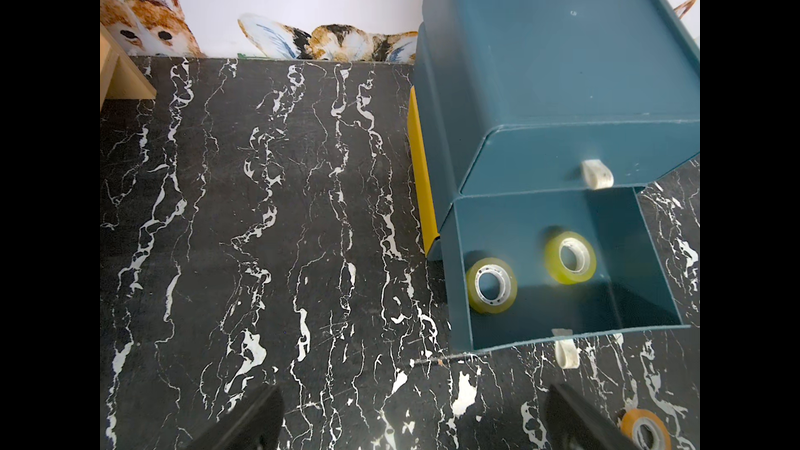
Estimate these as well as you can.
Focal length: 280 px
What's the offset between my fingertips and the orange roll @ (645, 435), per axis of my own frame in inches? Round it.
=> 10 right, then 10 down, then 5 forward
